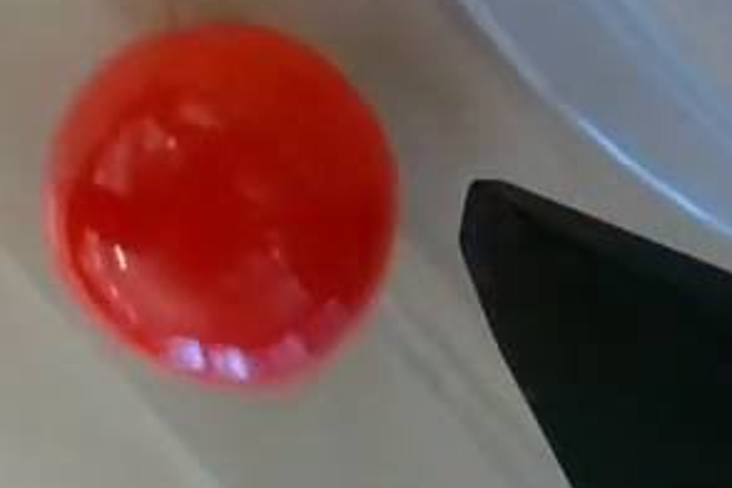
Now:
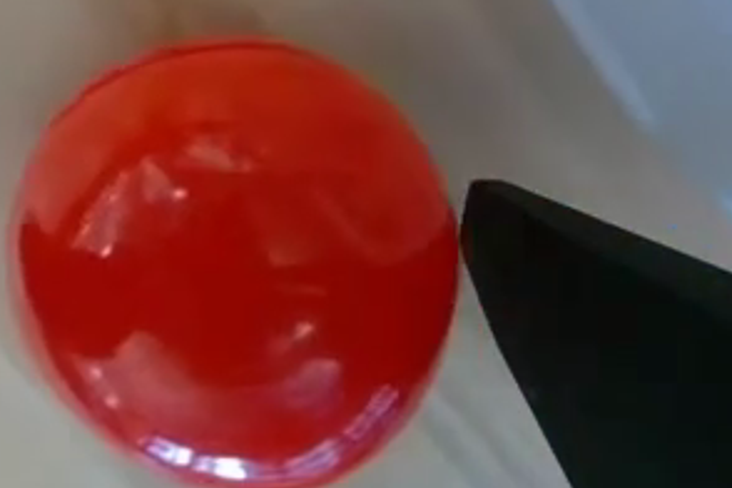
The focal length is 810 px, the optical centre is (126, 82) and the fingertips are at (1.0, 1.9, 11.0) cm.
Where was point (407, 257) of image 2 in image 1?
[353, 192]
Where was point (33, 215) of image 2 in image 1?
[54, 163]
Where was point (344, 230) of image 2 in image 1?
[304, 171]
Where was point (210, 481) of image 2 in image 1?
[203, 375]
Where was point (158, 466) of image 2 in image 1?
[160, 365]
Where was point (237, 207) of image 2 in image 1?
[219, 155]
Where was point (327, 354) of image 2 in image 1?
[293, 273]
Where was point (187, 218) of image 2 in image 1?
[181, 163]
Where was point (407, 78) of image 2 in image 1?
[361, 48]
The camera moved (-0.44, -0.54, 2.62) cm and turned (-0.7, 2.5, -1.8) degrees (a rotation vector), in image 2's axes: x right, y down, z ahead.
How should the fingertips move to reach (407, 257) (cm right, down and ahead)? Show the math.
Match in image 1: (353, 192)
Lens distortion: small
Corrected for the turn = (353, 192) rotated by (0.7, -2.5, 1.8) degrees = (312, 187)
Shift in x = 312 - 407 = -95 px
Pixels from centre = 312 - 126 = 186 px
Depth = (focal length * move right - pixels from centre * move ahead) / shift = (810 * (-0.44) - 186 * 2.62) / (-95) = (-356.4 - 487.32) / (-95) = -843.72 / (-95) = 8.9 cm
Right of the camera = (x - centre x) * depth / focal length = (407 - 126) * 8.9 / 810 = 3.1 cm
Down from the camera = (y - centre y) * depth / focal length = (257 - 82) * 8.9 / 810 = 1.9 cm
Offset = (right, down, depth) - fingertips = (3.1, 1.9, 8.9) - (1.0, 1.9, 11.0) = (2.1, 0.0, -2.1) cm
If I closed now, would that point be between the fingertips? maybe
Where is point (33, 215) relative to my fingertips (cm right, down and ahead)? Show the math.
Match in image 1: (54, 163)
Lens distortion: small
Corrected for the turn = (54, 163) rotated by (0.7, -2.5, 1.8) degrees = (16, 151)
Shift in y = 151 - 215 = -64 px
Pixels from centre = 151 - 82 = 69 px
Depth = (focal length * move down - pixels from centre * move ahead) / shift = (810 * (-0.54) - 69 * 2.62) / (-64) = (-437.4 - 180.78) / (-64) = -618.18 / (-64) = 9.7 cm
Right of the camera = (x - centre x) * depth / focal length = (33 - 126) * 9.7 / 810 = -1.1 cm
Down from the camera = (y - centre y) * depth / focal length = (215 - 82) * 9.7 / 810 = 1.6 cm
Offset = (right, down, depth) - fingertips = (-1.1, 1.6, 9.7) - (1.0, 1.9, 11.0) = (-2.1, -0.3, -1.3) cm
If I closed now, would that point be between the fingertips? maybe
